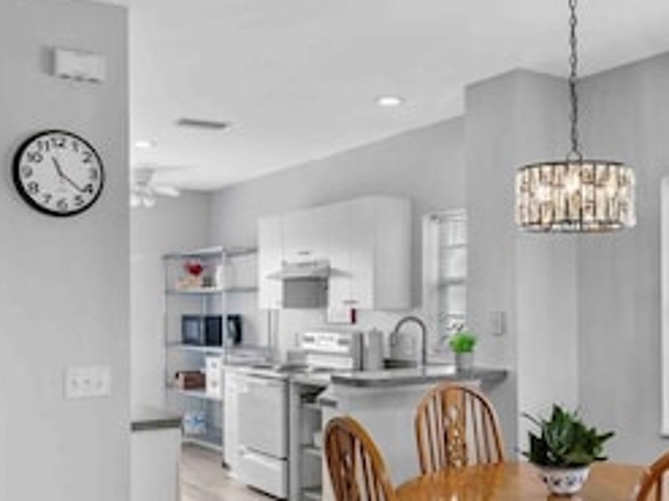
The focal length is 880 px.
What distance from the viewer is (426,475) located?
126 inches

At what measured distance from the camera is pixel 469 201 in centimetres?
466

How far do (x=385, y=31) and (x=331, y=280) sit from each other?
2925 mm

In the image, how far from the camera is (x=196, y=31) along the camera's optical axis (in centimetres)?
398

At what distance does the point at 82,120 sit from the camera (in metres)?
3.53

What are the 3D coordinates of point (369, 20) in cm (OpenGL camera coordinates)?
(16, 96, -381)

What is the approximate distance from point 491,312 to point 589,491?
5.49ft

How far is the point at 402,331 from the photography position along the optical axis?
6266 mm

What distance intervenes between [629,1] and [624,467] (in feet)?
6.00

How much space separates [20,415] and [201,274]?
5459 mm

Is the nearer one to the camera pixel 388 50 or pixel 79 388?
pixel 79 388

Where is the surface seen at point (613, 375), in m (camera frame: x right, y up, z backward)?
(1.39, -0.62, -4.25)

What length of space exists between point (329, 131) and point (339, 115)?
506 millimetres

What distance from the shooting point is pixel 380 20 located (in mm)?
3806

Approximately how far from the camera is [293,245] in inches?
276

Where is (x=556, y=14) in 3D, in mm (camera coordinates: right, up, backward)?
(922, 961, -3655)

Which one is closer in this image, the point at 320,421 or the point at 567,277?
the point at 567,277

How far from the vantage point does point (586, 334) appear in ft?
14.5

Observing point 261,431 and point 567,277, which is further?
point 261,431

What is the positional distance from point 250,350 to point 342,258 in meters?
2.18

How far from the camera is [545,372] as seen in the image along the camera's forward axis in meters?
4.35

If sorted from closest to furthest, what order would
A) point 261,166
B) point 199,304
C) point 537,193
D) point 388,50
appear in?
point 537,193 < point 388,50 < point 261,166 < point 199,304

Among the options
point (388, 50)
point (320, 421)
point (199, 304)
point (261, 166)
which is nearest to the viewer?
point (388, 50)
